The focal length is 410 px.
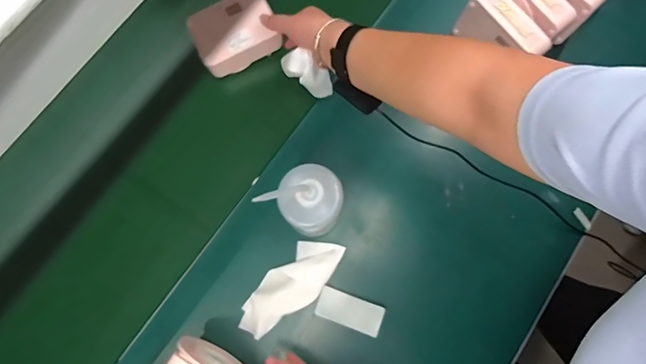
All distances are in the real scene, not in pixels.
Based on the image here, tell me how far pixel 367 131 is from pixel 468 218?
234mm

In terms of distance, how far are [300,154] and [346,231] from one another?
0.16 metres

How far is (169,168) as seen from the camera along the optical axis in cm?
69.4

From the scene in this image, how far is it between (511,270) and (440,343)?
0.560 ft

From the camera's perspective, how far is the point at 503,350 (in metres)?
0.66

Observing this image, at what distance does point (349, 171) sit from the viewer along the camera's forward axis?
749mm

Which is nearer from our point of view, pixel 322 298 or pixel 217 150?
pixel 322 298

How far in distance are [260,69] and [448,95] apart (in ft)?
1.28

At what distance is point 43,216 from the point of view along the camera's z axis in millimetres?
628

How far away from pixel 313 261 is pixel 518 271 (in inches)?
14.16

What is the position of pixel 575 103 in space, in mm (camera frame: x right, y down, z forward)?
(176, -55, 283)

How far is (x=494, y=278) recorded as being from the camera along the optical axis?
0.70 metres

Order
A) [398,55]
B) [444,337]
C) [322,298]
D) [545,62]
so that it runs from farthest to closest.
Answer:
[444,337]
[322,298]
[398,55]
[545,62]

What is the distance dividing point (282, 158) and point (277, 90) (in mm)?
122

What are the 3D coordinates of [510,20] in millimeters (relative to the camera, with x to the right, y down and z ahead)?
(257, -221, 557)

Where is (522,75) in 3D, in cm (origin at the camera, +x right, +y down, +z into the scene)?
(15.7, -8.3, 32.0)

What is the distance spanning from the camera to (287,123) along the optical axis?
726 millimetres

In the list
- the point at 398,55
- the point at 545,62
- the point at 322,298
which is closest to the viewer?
the point at 545,62

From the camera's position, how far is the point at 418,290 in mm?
719

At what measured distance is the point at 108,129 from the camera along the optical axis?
651 millimetres

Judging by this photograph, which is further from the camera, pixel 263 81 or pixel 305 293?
pixel 263 81

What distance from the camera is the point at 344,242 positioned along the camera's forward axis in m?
0.73

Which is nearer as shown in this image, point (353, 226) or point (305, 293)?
point (305, 293)
